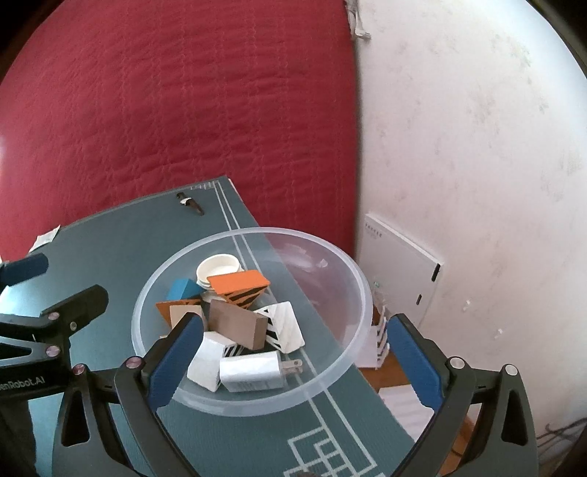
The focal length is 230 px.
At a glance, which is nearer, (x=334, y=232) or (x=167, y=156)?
(x=167, y=156)

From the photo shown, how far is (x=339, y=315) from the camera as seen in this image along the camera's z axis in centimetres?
21.3

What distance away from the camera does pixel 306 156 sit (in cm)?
74.5

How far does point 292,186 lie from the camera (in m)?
0.78

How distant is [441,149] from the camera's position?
0.48m

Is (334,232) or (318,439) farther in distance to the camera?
(334,232)

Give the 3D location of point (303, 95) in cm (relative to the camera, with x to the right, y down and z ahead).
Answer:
(3.3, -51.2, 62.7)

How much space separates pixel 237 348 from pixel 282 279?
0.11m

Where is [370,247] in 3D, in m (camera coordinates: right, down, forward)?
(0.323, -0.007, 0.925)

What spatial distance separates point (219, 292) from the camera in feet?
0.61

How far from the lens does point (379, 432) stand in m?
0.11

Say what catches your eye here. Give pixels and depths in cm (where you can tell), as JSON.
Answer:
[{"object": "clear bowl", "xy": [338, 253]}, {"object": "charger", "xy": [252, 370], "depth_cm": 13.7}]

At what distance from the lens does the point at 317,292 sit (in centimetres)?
24.2

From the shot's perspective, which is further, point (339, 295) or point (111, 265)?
point (111, 265)

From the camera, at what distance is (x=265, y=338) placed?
0.17 m

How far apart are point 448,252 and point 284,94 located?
706 millimetres

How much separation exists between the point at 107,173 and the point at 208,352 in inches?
27.73

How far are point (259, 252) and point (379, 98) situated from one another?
2.334 feet
